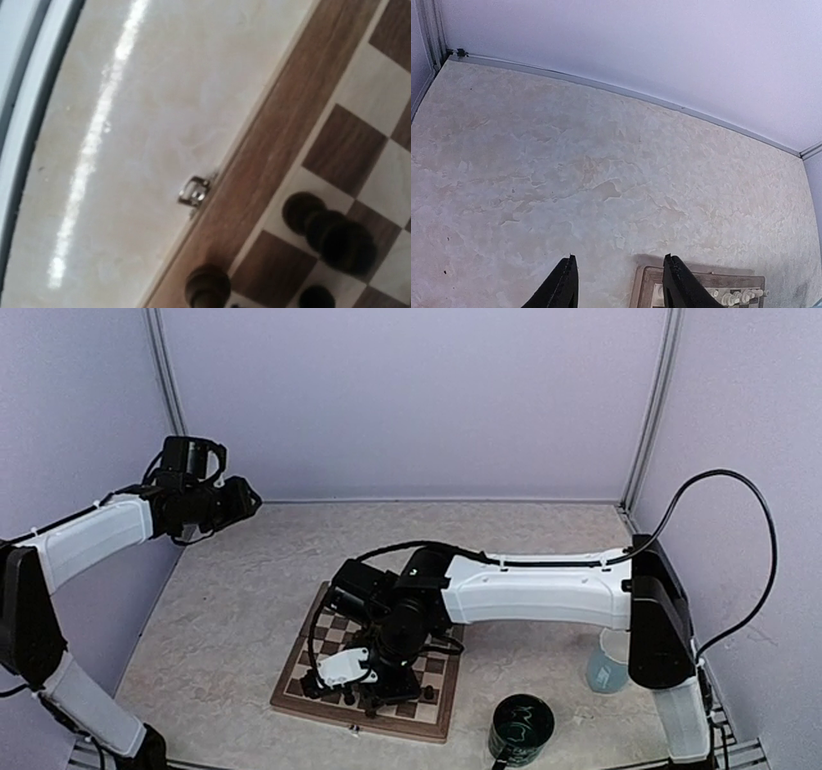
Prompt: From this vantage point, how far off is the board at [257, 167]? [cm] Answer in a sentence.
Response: Along the camera's viewing axis, the board at [257, 167] is 13.3 cm out.

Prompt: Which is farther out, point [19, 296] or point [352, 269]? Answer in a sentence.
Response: Of point [19, 296] and point [352, 269], the more distant from the viewpoint is point [19, 296].

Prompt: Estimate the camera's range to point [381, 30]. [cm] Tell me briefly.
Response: Point [381, 30] has a depth from the camera of 12.8 cm.

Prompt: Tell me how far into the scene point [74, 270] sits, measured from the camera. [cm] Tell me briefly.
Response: The photo places point [74, 270] at a depth of 16.1 cm.

